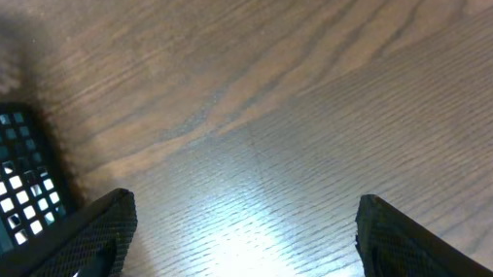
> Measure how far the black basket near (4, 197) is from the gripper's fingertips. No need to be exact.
~20cm
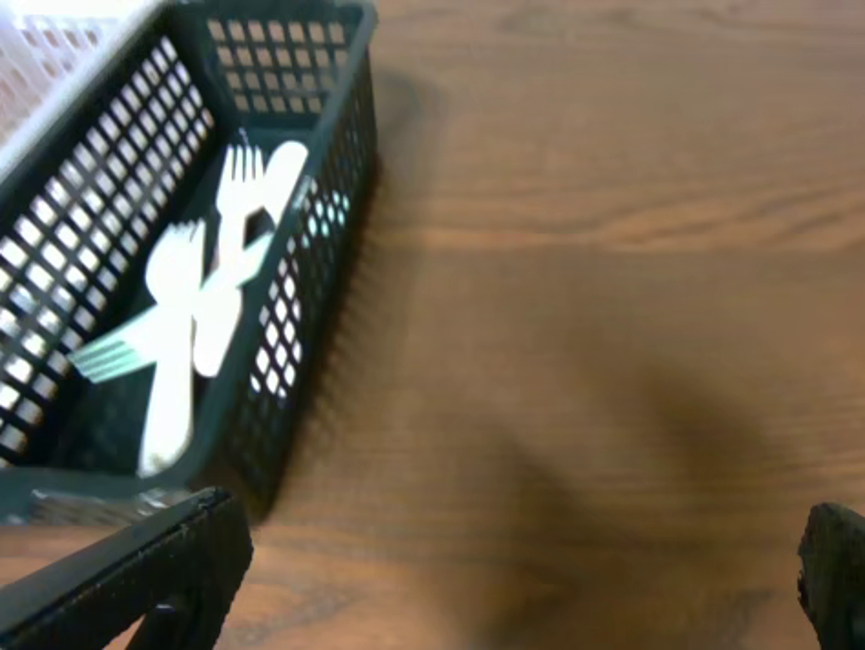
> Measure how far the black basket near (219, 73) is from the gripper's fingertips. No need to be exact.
~38cm
